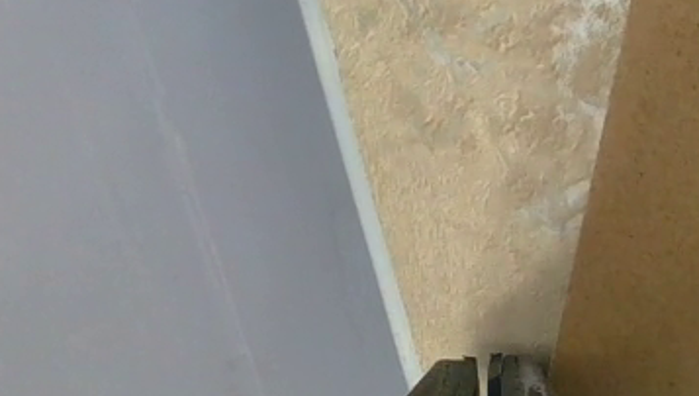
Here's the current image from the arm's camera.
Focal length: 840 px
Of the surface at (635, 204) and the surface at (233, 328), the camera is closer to the surface at (635, 204).
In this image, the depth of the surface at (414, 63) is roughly 137 mm.
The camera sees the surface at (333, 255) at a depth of 174 mm.
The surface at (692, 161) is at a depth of 107 mm.
